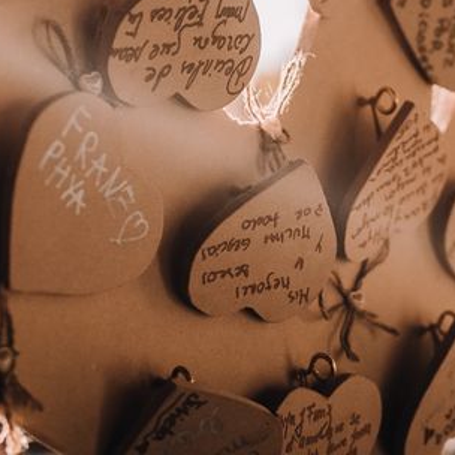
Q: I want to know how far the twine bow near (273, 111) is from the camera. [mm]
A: It's roughly 421 mm from the lens.
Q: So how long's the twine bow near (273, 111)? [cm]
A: 4.7 cm or so.
